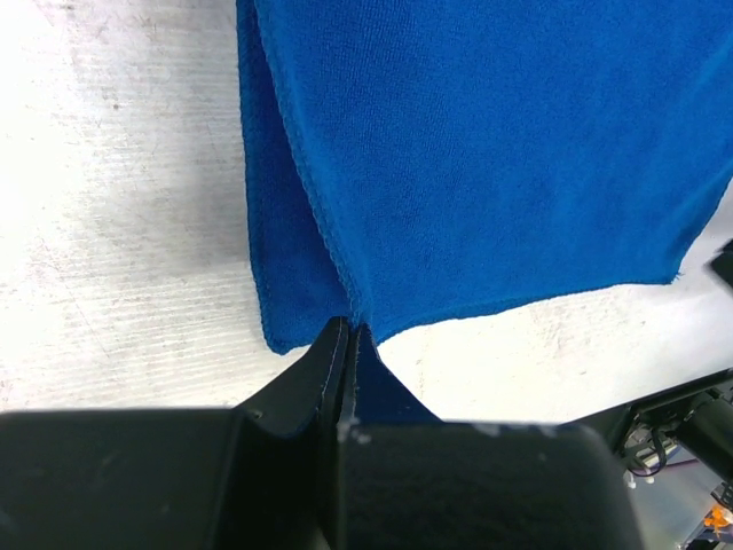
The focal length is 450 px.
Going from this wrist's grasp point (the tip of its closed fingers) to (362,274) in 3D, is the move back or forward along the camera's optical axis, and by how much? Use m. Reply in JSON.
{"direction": "forward", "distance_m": 0.045}

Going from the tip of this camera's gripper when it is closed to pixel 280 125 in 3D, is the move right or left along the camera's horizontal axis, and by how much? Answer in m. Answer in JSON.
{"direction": "left", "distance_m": 0.024}

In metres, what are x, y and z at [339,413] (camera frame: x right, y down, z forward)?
(-0.004, 0.023, 0.077)

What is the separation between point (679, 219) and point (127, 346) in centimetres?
30.4

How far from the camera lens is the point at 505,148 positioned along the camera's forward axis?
0.626 ft

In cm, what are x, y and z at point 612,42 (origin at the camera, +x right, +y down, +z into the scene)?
(10.3, -9.9, 18.5)

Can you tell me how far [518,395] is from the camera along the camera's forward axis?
31.5 cm

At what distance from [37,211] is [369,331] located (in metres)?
0.11

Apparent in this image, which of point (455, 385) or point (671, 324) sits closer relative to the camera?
point (455, 385)

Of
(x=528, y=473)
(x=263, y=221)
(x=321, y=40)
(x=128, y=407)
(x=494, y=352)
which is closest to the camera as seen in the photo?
(x=528, y=473)

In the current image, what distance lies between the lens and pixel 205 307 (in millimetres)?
183

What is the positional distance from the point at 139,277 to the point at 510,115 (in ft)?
0.52

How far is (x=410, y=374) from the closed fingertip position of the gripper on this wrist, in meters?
0.12

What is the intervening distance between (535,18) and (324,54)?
8.3 centimetres

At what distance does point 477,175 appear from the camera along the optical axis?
7.57 inches

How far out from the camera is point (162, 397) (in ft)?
0.65

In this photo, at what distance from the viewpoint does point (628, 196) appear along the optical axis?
0.781 feet

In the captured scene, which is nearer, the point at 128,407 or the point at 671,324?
the point at 128,407

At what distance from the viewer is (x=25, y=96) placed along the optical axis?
0.13 meters

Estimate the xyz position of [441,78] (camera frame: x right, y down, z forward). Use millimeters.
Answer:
(28, -74, 164)

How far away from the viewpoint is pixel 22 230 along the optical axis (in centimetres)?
14.3

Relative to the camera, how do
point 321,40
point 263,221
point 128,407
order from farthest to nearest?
point 128,407 > point 263,221 > point 321,40

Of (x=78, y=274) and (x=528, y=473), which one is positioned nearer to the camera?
(x=528, y=473)

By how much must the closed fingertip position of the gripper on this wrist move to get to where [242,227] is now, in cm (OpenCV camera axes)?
(-4.2, -3.7, 2.2)

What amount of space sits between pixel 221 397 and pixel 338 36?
0.16 m

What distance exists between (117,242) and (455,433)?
157 millimetres

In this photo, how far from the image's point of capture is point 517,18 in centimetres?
16.4
